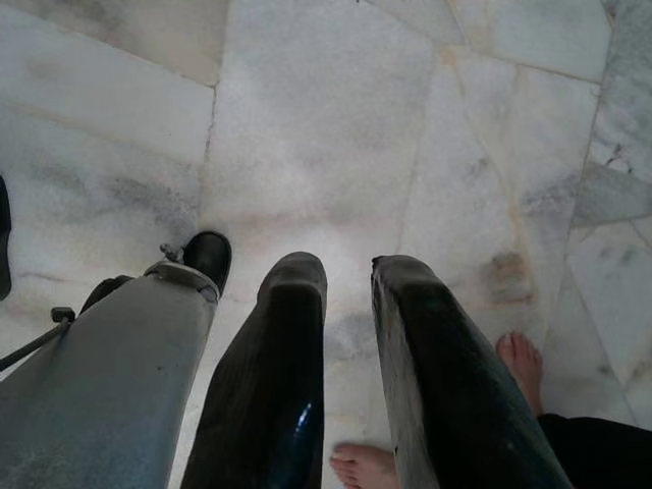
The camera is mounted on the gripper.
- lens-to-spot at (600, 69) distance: 702 mm.
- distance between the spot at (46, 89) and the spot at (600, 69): 870 mm.
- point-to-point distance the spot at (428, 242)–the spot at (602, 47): 445 mm.
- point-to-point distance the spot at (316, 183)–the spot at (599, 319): 599 mm.
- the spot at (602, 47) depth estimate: 696 mm.
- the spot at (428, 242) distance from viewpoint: 688 mm.
